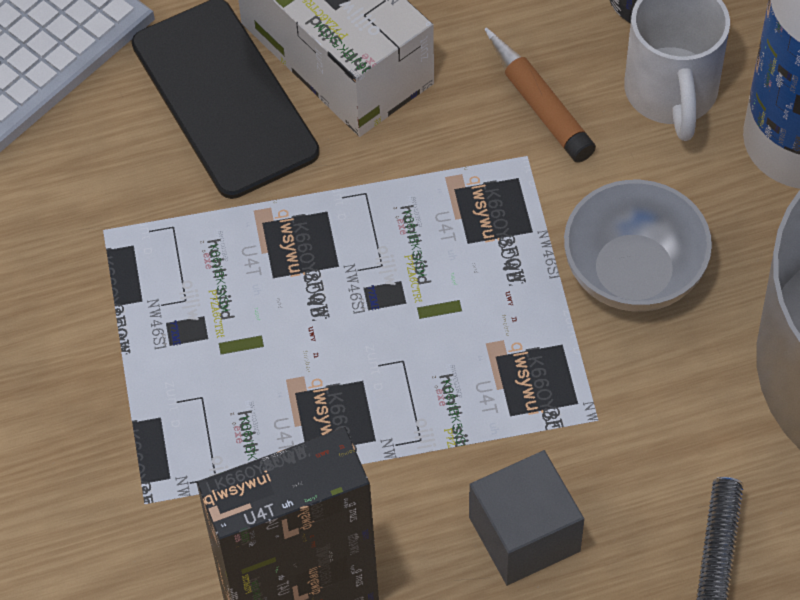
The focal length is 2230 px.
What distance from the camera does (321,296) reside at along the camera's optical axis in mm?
1497

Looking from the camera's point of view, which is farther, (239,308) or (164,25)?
(164,25)

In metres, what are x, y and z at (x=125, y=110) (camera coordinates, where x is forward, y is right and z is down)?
(1.577, -0.194, -0.134)

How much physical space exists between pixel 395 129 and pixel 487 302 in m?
0.154

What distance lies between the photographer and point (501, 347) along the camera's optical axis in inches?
58.06

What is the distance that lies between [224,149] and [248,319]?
0.133 m

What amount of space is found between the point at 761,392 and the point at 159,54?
1.605 feet

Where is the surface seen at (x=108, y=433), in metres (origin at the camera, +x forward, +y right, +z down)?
(1.449, -0.189, 0.087)

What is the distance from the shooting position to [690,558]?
1.397 m

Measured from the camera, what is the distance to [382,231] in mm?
1522

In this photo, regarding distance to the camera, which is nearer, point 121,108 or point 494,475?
point 494,475

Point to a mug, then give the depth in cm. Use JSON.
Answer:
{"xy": [676, 77], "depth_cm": 151.3}

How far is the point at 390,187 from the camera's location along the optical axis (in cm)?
154.0

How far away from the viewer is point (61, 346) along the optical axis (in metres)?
1.482

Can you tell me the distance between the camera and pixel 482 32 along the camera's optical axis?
1.605 m

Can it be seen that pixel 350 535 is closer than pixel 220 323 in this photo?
Yes

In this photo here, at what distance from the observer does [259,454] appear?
1.439m

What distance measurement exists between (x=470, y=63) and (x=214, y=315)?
0.882 feet
